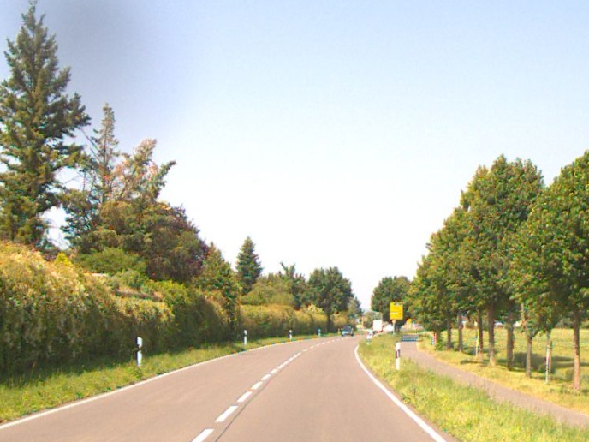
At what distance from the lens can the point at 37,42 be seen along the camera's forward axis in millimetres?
70947

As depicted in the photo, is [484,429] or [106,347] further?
[106,347]

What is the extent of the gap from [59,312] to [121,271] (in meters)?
23.2

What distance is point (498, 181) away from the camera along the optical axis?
7582 cm

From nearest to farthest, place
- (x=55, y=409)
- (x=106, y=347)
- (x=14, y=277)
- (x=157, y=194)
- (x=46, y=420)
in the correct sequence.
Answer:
(x=46, y=420) → (x=55, y=409) → (x=14, y=277) → (x=106, y=347) → (x=157, y=194)

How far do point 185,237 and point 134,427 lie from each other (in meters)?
55.7

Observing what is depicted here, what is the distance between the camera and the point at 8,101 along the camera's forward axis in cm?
6886

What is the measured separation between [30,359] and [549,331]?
110 feet

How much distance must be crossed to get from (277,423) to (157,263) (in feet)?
163

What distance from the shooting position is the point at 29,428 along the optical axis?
20786 millimetres

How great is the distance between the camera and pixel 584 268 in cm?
4444

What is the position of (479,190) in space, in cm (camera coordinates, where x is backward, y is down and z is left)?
(-7632, -159, -1023)

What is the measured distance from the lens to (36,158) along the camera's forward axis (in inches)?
2682

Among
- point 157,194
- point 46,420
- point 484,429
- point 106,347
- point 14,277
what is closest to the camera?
point 484,429

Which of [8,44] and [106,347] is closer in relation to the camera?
[106,347]

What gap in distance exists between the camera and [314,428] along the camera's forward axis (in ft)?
67.8

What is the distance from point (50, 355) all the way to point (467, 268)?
4073cm

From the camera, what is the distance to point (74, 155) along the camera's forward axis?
6962 cm

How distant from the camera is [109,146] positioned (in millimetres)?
73030

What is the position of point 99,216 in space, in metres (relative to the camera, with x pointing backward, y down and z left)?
(-71.52, -0.22, 9.99)

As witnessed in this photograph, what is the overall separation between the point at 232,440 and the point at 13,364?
16621mm

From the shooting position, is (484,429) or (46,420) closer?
(484,429)

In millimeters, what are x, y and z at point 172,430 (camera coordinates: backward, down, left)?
(-19941, 2895, 1764)
